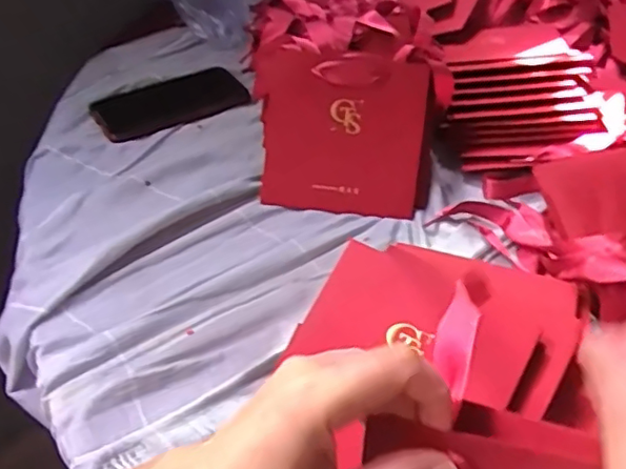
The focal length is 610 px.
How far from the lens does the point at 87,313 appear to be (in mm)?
470

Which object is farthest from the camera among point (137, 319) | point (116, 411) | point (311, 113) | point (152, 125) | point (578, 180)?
point (152, 125)

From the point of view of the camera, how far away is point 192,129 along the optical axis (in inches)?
25.48

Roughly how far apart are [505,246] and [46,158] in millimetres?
440

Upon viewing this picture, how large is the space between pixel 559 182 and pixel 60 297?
42.0 cm

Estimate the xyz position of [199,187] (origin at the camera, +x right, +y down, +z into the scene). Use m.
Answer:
(-0.105, -0.043, 0.566)

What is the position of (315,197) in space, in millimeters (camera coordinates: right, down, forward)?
(2, -34, 562)

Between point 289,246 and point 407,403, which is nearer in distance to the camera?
point 407,403

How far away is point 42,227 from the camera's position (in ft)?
1.766

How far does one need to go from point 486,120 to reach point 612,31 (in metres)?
0.279

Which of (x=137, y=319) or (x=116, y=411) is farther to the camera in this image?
(x=137, y=319)

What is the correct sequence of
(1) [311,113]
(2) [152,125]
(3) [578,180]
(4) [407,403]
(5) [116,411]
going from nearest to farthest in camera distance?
(4) [407,403] < (5) [116,411] < (3) [578,180] < (1) [311,113] < (2) [152,125]

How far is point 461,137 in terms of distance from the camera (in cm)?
61.1

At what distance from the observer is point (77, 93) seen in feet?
2.275

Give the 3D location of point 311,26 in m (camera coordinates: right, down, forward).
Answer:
(-0.001, -0.201, 0.594)

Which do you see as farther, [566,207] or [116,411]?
[566,207]

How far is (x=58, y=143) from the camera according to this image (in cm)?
61.4

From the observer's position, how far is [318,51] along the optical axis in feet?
1.815

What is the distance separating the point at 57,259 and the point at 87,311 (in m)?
0.058

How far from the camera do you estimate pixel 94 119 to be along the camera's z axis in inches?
25.19

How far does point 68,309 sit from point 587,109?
1.596 ft

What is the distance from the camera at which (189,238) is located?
0.526 meters

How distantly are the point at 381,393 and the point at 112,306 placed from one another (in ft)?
0.978
